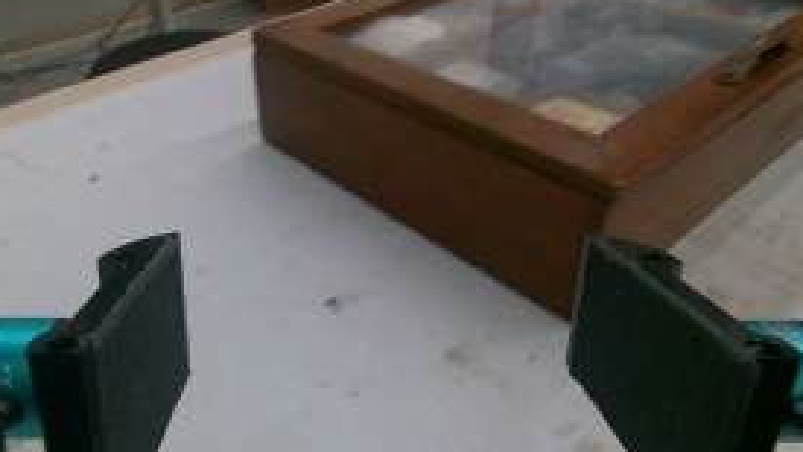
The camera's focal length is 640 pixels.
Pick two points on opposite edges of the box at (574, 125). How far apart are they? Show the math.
Physical size ~ 24.4 cm
Edges: (257, 70), (769, 160)
Apparent size = sqrt((769 - 257)**2 + (160 - 70)**2) = 520 px
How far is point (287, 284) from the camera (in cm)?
25.2
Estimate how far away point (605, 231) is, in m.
0.202
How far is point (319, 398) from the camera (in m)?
0.207
